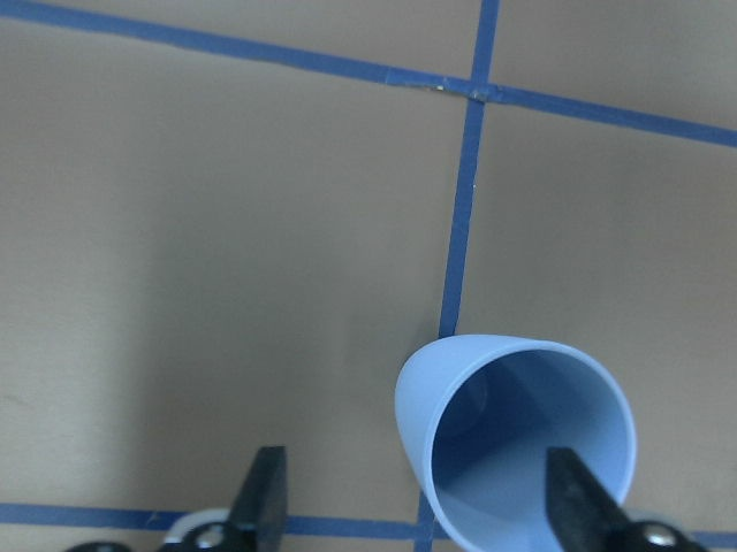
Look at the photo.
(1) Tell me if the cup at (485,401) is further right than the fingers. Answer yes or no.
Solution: Yes.
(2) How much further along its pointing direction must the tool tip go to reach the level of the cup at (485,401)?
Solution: ~12.2 cm.
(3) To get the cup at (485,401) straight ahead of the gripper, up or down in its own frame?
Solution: Down.
